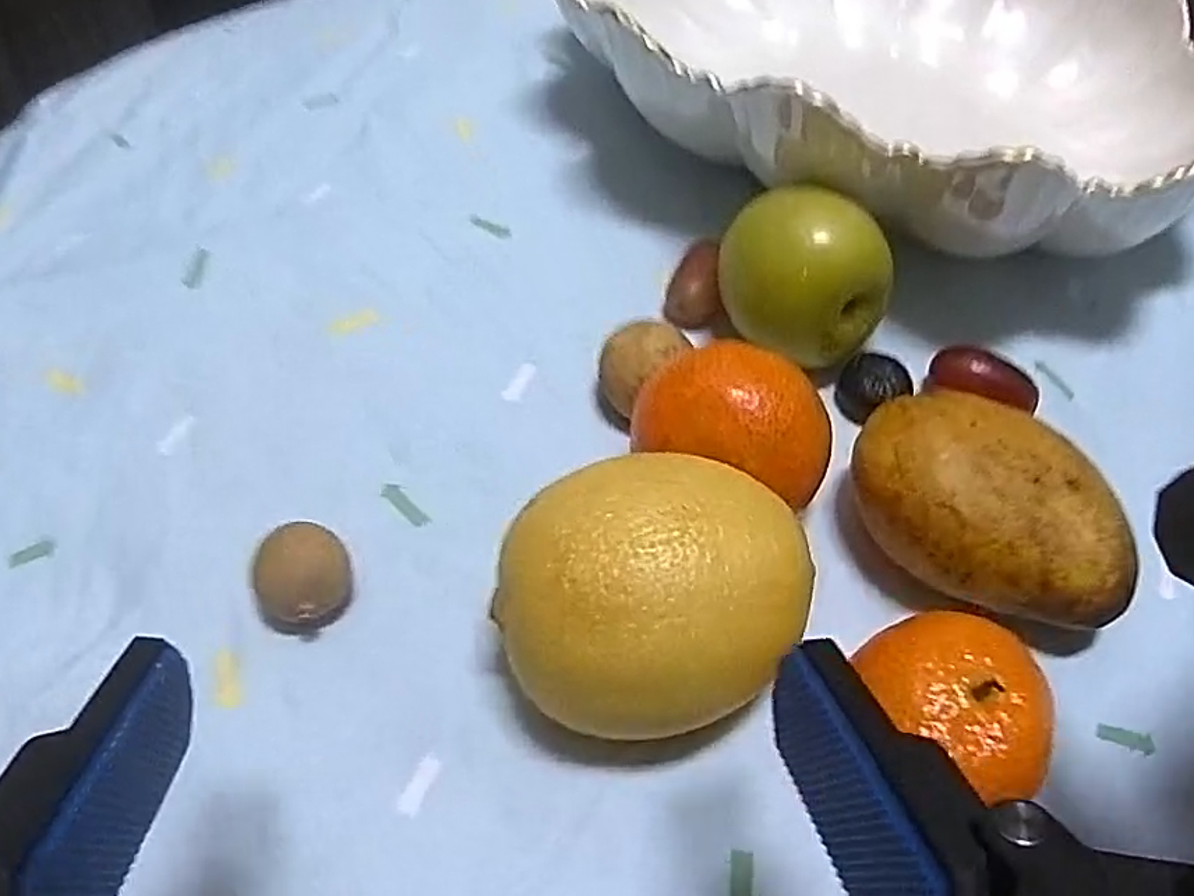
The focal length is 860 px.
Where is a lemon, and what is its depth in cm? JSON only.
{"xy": [657, 582], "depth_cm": 14.1}
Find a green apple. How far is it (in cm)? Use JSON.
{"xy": [805, 268], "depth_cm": 20.2}
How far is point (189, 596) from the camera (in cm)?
19.6
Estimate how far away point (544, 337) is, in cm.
24.5
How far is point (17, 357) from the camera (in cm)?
25.4
